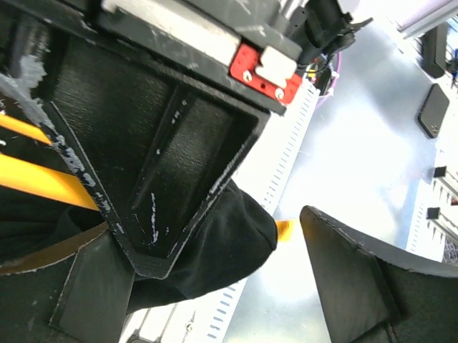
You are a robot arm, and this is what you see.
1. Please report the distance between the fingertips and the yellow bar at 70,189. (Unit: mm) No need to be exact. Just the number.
77
